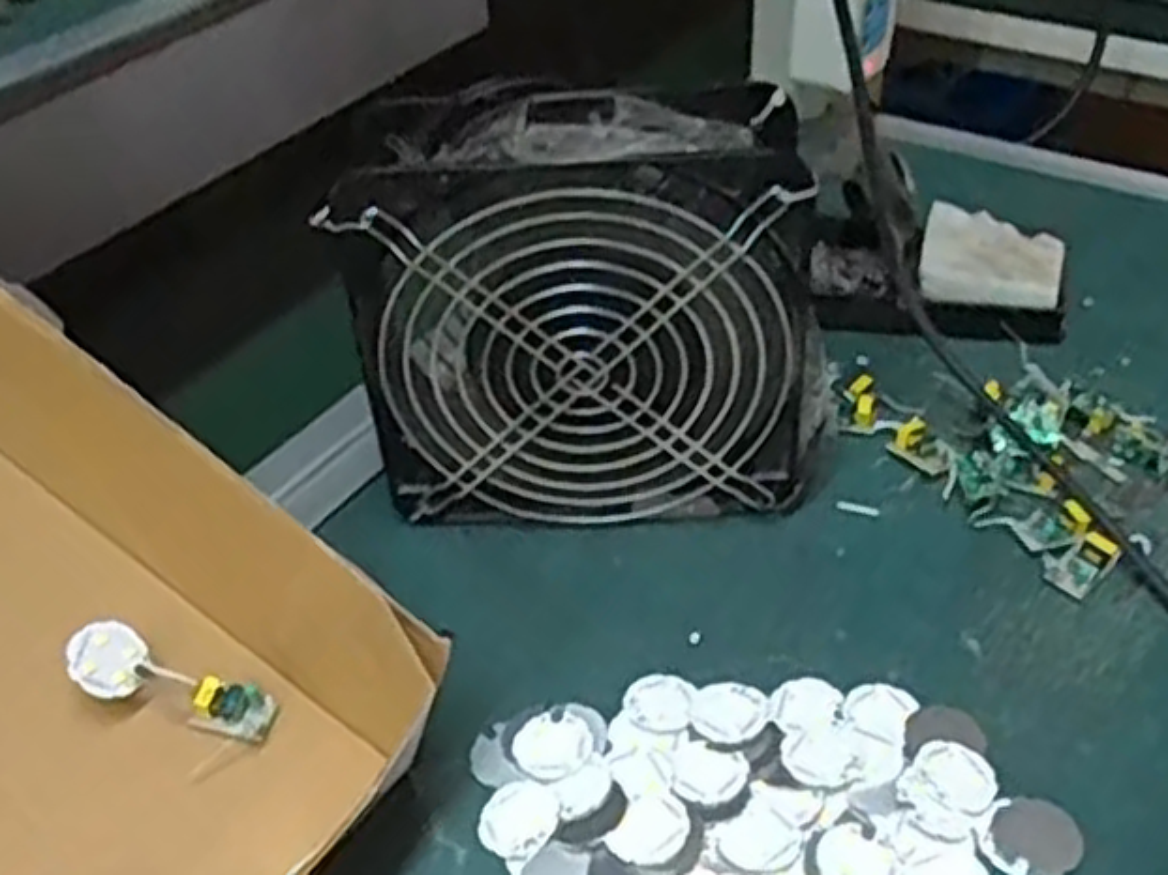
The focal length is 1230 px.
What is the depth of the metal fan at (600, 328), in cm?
43.3
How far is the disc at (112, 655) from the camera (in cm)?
37.8
